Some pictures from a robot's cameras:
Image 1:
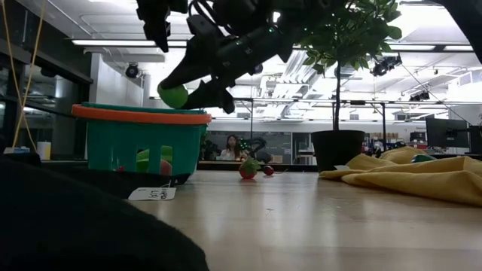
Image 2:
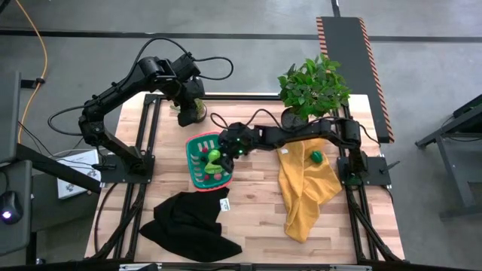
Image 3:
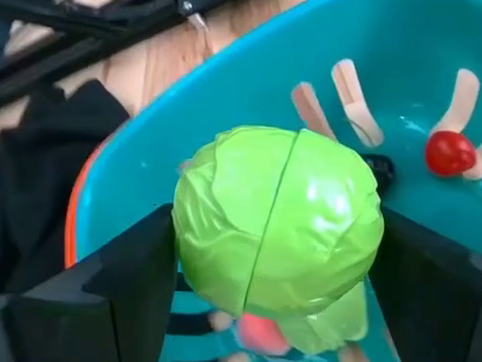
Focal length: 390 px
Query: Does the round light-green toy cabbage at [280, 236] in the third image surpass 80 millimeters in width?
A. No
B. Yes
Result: A. No
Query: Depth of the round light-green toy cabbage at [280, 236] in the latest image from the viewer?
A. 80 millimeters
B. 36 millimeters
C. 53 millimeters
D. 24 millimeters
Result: A. 80 millimeters
